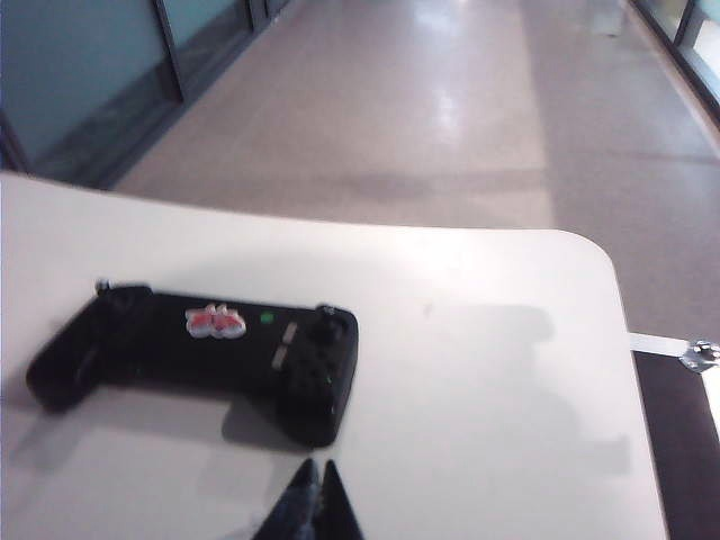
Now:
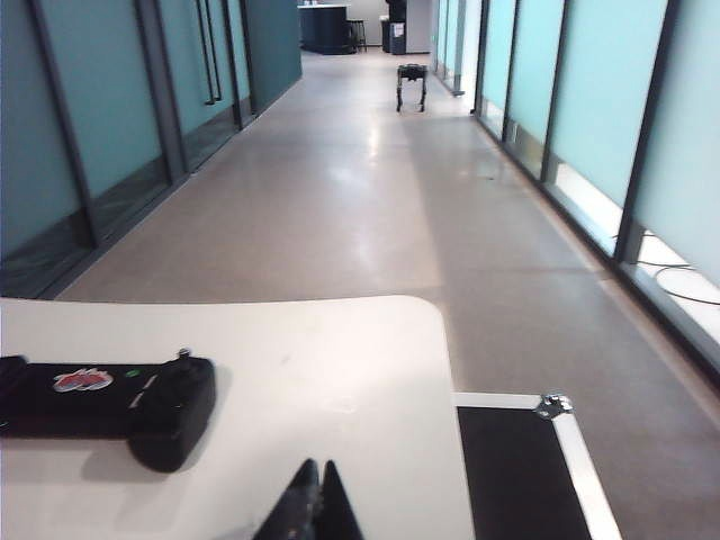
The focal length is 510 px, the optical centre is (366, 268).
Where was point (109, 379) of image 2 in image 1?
[243, 323]
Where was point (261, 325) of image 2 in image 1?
[395, 257]
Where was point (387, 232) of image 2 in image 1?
[487, 99]
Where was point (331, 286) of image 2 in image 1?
[422, 160]
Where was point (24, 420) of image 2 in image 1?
[159, 369]
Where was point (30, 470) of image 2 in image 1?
[169, 422]
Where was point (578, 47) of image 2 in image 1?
out of view
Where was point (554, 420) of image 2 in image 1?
[704, 374]
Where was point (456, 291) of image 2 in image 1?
[561, 176]
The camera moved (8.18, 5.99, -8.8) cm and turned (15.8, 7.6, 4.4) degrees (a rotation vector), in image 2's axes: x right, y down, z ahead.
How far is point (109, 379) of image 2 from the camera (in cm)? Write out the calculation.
In image 1: (243, 323)
Lens distortion: small
Without the rotation = (243, 323) rotated by (-15.8, -7.6, -4.4) degrees = (167, 493)
Parallax in y = 493 - 379 = 114 px
Pixels from centre = 493 - 268 = 225 px
Depth = (focal length · move down - pixels from centre · move ahead) / parallax = (510 · 5.99 - 225 · (-8.8)) / 114 = (3054.9 - (-1980)) / 114 = 5034.9 / 114 = 44.2 cm
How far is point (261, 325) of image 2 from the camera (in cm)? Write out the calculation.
In image 1: (395, 257)
Lens distortion: small
Without the rotation = (395, 257) rotated by (-15.8, -7.6, -4.4) degrees = (331, 401)
Parallax in y = 401 - 325 = 76 px
Pixels from centre = 401 - 268 = 133 px
Depth = (focal length · move down - pixels from centre · move ahead) / parallax = (510 · 5.99 - 133 · (-8.8)) / 76 = (3054.9 - (-1170.4)) / 76 = 4225.3 / 76 = 55.6 cm
